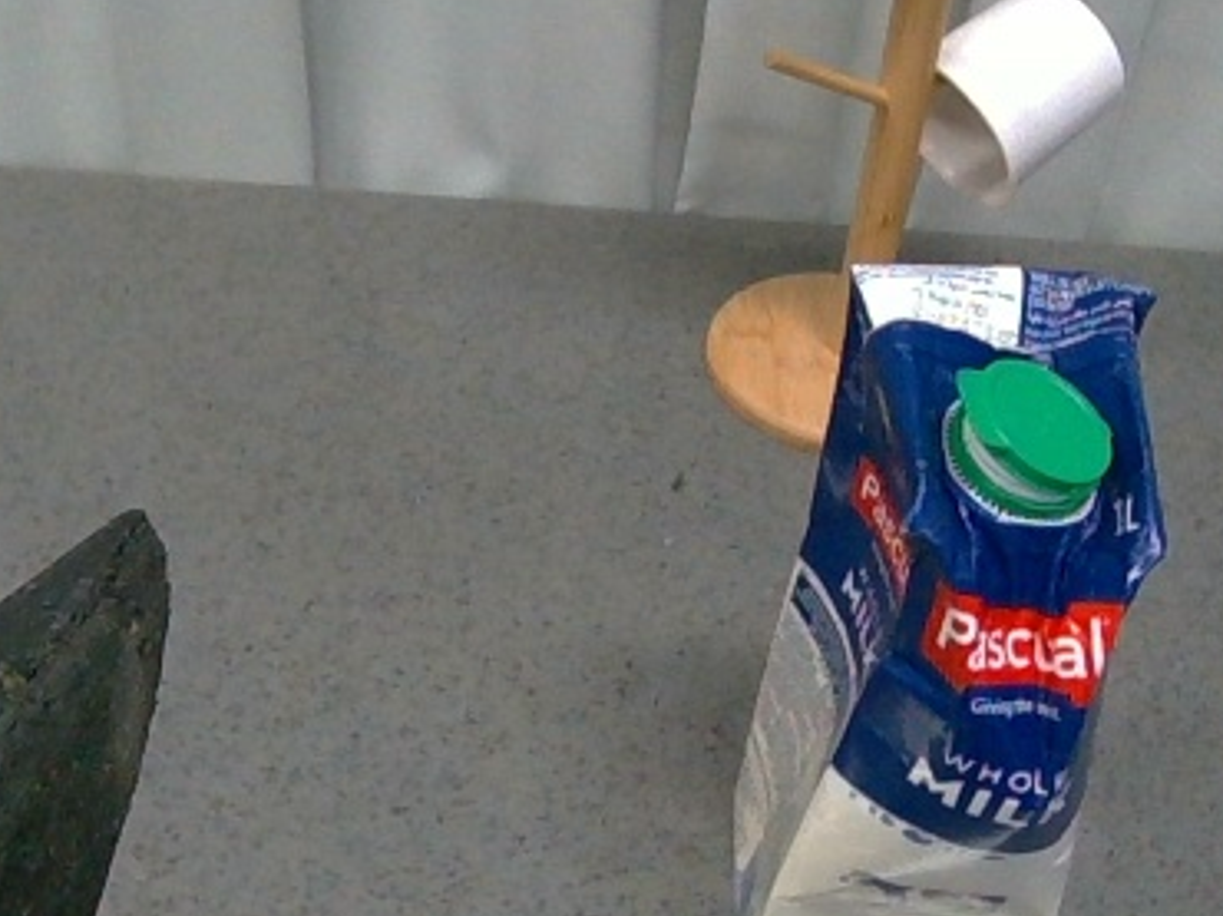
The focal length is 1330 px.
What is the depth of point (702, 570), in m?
0.49
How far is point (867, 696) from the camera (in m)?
0.28
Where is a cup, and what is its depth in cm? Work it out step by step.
Location: (1029, 71)
Endpoints: (958, 31), (1064, 145)
Apparent size = √((1064 − 958)² + (145 − 31)²) = 156 px
Real size ≈ 6.2 cm
Distance from the camera = focal length × real size ÷ apparent size = 1330 × 6.2 ÷ 156 = 52.9 cm
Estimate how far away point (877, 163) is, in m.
0.53
